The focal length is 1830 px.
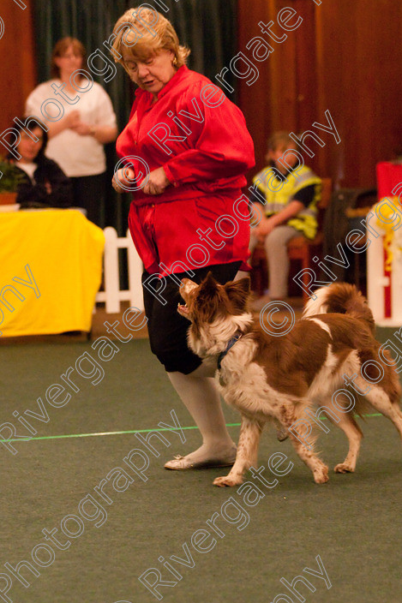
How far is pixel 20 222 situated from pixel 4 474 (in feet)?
17.6

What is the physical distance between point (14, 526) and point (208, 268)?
1.17m

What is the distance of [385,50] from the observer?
15447 mm

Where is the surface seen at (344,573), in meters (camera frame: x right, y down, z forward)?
(0.36, 0.68, 4.56)

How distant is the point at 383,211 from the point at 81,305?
2146mm

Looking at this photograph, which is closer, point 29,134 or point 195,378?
point 195,378

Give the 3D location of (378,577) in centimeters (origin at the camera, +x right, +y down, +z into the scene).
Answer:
(44, 68, 449)

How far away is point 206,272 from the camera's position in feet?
19.8

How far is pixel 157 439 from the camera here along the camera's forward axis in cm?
741

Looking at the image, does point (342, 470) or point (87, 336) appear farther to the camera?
point (87, 336)

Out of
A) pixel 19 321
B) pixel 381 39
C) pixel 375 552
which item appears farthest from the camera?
pixel 381 39

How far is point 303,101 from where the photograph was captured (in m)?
16.3

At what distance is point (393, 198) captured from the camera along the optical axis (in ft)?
41.3

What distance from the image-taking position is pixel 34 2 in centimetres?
1592

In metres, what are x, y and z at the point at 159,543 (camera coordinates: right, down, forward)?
(-0.12, 0.67, 5.07)

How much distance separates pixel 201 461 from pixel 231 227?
101 cm

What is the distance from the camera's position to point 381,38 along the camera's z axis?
15.4 meters

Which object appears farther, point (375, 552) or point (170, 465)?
point (170, 465)

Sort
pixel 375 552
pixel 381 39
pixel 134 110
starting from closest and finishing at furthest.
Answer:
1. pixel 375 552
2. pixel 134 110
3. pixel 381 39

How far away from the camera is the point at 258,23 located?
1663cm

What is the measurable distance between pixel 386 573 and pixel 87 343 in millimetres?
7643

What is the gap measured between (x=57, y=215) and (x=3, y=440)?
4.50 meters

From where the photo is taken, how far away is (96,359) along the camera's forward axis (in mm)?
11017
